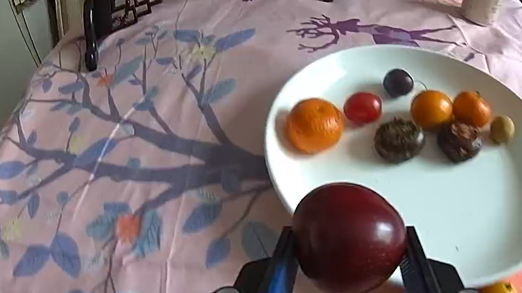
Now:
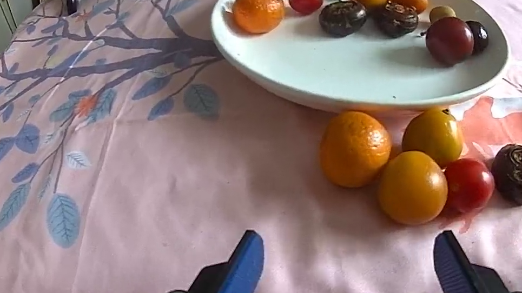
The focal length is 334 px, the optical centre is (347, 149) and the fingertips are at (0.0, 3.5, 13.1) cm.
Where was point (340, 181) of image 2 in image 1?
out of view
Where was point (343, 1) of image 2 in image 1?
[401, 118]
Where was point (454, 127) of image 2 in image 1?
[512, 285]
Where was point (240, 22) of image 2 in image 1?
[294, 139]
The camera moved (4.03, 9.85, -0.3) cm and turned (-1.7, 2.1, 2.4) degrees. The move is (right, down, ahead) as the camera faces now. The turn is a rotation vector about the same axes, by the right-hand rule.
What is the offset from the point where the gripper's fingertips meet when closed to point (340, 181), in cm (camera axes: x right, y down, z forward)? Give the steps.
Match in image 1: out of view, so can't triangulate
Depth by eye ≈ 17.4 cm
Right of the camera = (x - centre x) * depth / focal length = (340 - 347) * 17.4 / 334 = -0.4 cm
Down from the camera = (y - centre y) * depth / focal length = (181 - 149) * 17.4 / 334 = 1.7 cm
From the fingertips = (right, down, depth) - fingertips = (-0.4, 1.7, 17.4) - (0.0, 3.5, 13.1) = (-0.4, -1.8, 4.3) cm
Between the fingers? no
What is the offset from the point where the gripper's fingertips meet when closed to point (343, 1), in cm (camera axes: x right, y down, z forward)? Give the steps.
Match in image 1: (401, 118)
Lens distortion: too large to triangulate
Depth by eye ≈ 27.4 cm
Right of the camera ≈ -0.3 cm
Down from the camera ≈ -13.0 cm
From the fingertips = (right, down, depth) - fingertips = (-0.3, -13.0, 27.4) - (0.0, 3.5, 13.1) = (-0.3, -16.5, 14.3) cm
Between the fingers? no
